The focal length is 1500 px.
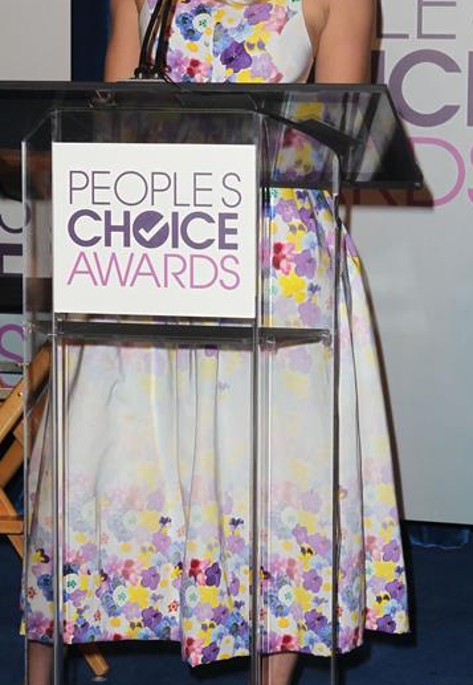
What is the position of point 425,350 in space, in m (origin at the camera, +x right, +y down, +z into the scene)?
(0.54, 0.02, 4.29)

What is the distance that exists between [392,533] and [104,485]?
679 millimetres

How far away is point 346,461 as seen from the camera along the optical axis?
240 centimetres

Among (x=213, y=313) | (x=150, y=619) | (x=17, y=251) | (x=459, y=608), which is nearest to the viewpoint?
(x=213, y=313)

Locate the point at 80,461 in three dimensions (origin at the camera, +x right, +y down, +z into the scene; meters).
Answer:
(-0.21, 0.16, 2.02)

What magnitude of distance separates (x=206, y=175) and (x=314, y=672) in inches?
51.4

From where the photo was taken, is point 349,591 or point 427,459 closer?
point 349,591

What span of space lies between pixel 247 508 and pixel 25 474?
0.30 m

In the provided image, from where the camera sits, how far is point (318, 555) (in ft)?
7.18

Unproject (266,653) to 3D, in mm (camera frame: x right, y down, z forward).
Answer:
(41, 420, 2055)

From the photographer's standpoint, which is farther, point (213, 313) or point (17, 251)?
point (17, 251)

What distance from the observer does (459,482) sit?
432 centimetres

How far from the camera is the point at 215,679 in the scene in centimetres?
237

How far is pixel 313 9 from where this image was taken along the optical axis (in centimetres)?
260

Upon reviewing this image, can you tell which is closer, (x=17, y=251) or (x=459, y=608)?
(x=459, y=608)

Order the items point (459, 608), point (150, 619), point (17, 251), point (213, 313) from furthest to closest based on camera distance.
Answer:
1. point (17, 251)
2. point (459, 608)
3. point (150, 619)
4. point (213, 313)

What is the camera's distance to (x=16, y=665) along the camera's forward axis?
11.1ft

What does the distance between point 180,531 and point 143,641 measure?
232 millimetres

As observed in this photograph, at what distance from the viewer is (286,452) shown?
209 centimetres

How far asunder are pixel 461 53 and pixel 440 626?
5.19 feet

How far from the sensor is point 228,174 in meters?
1.79

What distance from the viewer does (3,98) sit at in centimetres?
188

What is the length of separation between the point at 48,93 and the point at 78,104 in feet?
0.14
